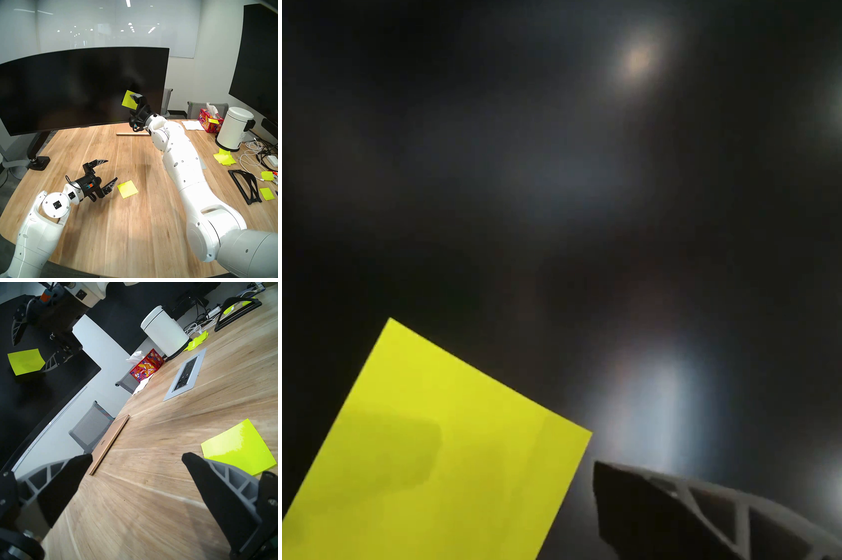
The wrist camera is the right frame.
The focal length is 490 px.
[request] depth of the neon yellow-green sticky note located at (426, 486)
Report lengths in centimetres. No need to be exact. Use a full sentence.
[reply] In this image, the depth of the neon yellow-green sticky note located at (426, 486) is roughly 13 cm.
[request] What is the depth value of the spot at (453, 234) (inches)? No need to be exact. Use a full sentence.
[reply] Seen from the camera, the spot at (453, 234) lies at a depth of 6 in.
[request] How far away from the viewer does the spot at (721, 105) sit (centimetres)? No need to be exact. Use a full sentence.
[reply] The distance from the camera to the spot at (721, 105) is 21 cm.
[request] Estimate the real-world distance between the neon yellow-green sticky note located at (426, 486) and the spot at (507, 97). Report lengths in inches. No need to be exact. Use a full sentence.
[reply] The vector from the neon yellow-green sticky note located at (426, 486) to the spot at (507, 97) has a length of 5 in.
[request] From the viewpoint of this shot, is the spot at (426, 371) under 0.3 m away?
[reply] Yes.
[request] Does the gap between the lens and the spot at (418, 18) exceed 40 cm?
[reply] No.
